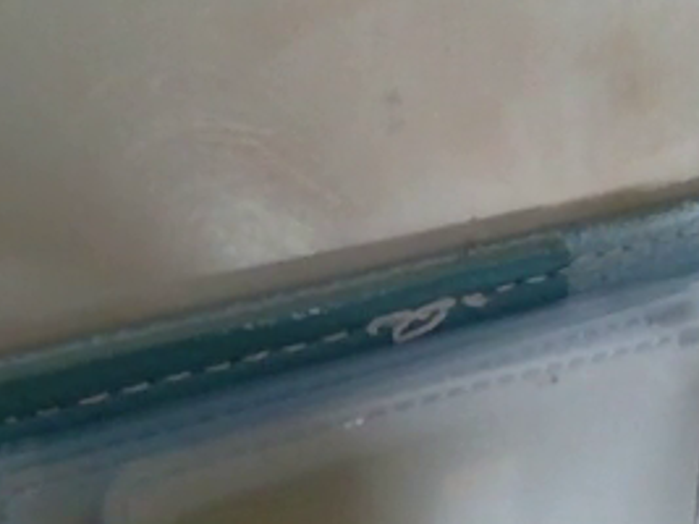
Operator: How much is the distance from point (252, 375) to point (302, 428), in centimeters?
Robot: Just about 0.5 cm.
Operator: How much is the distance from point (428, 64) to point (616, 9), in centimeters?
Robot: Just about 1.7 cm.
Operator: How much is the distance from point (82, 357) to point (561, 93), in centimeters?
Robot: Just about 4.1 cm.
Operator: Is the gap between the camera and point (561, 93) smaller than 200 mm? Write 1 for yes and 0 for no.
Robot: 1
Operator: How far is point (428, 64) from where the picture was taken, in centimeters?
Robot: Roughly 7.5 cm.
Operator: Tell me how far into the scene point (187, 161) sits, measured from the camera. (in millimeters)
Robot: Around 69 mm.
